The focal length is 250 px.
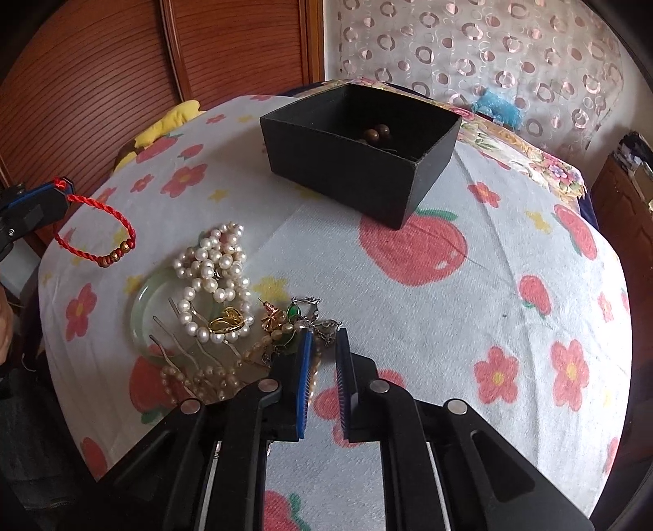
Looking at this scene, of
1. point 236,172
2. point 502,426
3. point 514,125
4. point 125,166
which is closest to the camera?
point 502,426

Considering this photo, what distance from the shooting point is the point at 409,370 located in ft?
0.390

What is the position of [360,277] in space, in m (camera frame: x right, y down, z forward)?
(0.021, 0.001, 0.150)

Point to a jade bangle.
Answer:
(143, 302)

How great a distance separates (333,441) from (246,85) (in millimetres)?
1186

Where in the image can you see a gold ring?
(227, 323)

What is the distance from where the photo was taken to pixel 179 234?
0.581 feet

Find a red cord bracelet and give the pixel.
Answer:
(98,229)

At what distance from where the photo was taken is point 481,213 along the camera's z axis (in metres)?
0.179

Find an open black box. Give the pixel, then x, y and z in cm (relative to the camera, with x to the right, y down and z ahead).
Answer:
(339, 172), at (0.9, -7.0, 16.0)

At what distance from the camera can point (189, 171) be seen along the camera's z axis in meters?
0.229

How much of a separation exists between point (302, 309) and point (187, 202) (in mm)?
155

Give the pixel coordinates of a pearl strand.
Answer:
(212,270)

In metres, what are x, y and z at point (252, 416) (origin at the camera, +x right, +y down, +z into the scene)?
(-0.021, 0.040, 0.062)

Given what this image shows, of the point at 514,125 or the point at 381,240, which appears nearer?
the point at 381,240

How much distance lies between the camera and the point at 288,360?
0.092m

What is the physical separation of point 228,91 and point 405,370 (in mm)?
1107

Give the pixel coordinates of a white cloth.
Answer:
(469, 294)

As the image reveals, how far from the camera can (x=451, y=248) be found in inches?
6.28

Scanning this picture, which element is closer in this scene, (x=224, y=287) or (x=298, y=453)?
(x=298, y=453)

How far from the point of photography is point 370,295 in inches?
5.65

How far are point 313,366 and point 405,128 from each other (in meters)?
0.231

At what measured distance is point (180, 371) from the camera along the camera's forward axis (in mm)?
120
